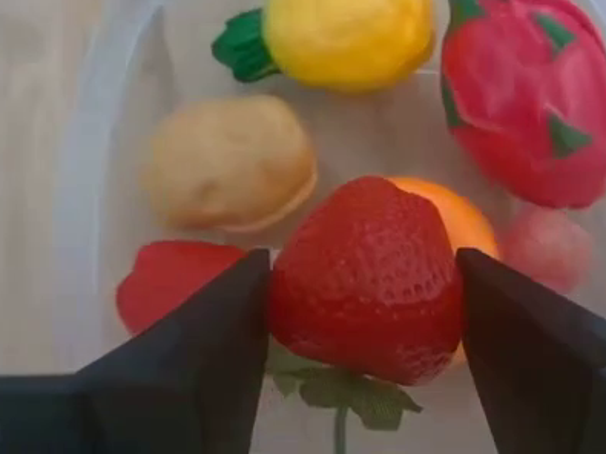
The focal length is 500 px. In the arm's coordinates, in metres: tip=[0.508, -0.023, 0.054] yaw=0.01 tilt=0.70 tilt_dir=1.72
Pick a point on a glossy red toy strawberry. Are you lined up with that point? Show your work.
Glossy red toy strawberry: at (365, 278)
Spot straight below the gripper: (366, 265)
Offset right in the picture ≈ 0.001 m
Offset up in the picture ≈ -0.006 m
Picture right, in the arm's axes = (cos(yaw), sin(yaw)) = (cos(0.01), sin(0.01)) = (1.000, 0.010)
Picture up, in the arm's axes = (-sin(yaw), cos(yaw)) = (-0.010, 1.000)
Move = offset right × picture right + offset up × picture up = 0.001 × (1.000, 0.010) + (-0.006) × (-0.010, 1.000) = (0.001, -0.006) m
Goal = tip + move = (0.508, -0.023) + (0.001, -0.006) = (0.509, -0.029) m
Length of the move = √(0.001² + (-0.006)²) = 0.006 m
Lined up (within 0.02 m)? 0.006 < 0.02, so yes
